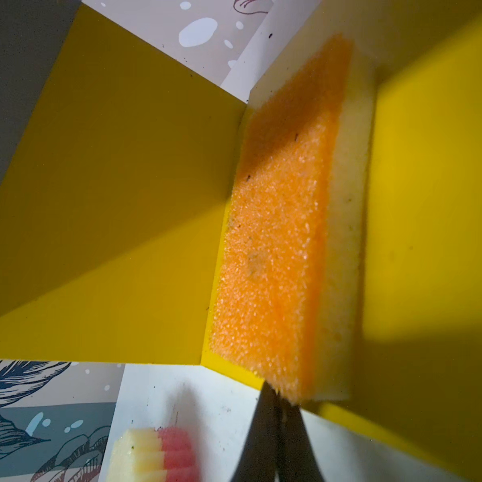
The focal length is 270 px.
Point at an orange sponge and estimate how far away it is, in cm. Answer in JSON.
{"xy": [282, 327], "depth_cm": 8.1}
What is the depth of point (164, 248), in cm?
17.4
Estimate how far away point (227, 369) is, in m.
0.15
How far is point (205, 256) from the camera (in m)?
0.19
